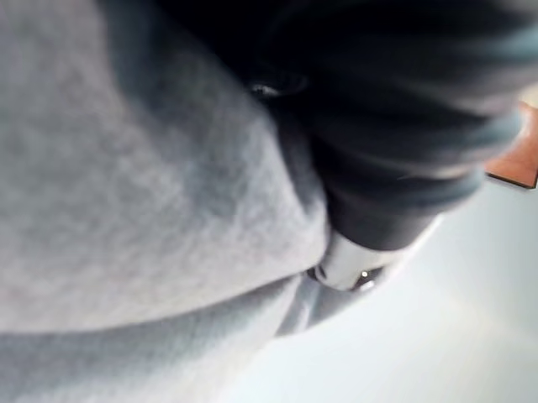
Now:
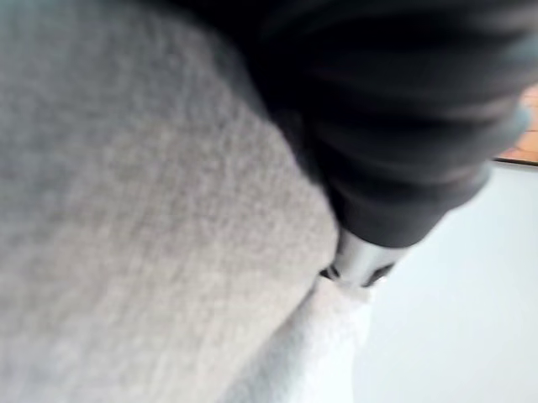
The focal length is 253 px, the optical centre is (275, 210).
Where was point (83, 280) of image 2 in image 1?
out of view
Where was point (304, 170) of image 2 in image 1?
moved
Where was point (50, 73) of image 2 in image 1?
out of view
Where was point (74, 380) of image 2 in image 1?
out of view
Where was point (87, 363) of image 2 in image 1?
out of view
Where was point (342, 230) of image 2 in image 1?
on the gripper
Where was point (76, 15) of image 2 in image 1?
out of view
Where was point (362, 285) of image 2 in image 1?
on the gripper
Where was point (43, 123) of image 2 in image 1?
out of view
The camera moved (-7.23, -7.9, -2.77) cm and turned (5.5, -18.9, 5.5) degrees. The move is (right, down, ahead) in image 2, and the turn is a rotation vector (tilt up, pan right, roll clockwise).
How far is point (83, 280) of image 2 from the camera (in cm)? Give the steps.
Match in image 1: out of view, so can't triangulate
Estimated depth ≈ 4.0 cm
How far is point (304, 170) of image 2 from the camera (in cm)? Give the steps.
Match in image 1: it moved, so can't triangulate
Estimated depth ≈ 6.4 cm
